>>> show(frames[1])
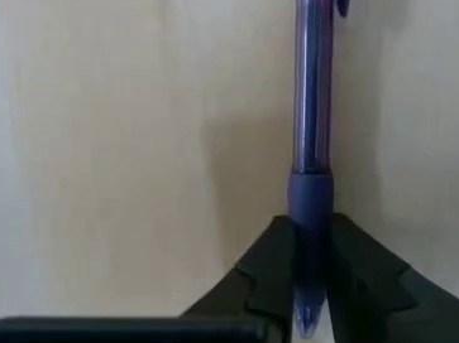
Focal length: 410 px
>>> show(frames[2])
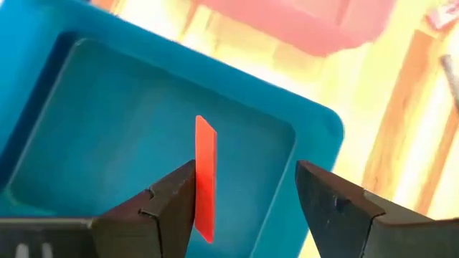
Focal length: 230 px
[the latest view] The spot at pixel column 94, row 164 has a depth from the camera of twenty-two centimetres.
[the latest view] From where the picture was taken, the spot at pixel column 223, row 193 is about twenty-three centimetres away.
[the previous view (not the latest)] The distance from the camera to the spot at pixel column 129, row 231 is eleven centimetres.
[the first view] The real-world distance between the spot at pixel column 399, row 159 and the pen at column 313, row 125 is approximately three centimetres.
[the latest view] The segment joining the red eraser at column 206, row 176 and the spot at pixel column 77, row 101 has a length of nineteen centimetres.
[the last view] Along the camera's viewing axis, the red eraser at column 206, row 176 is nine centimetres out.
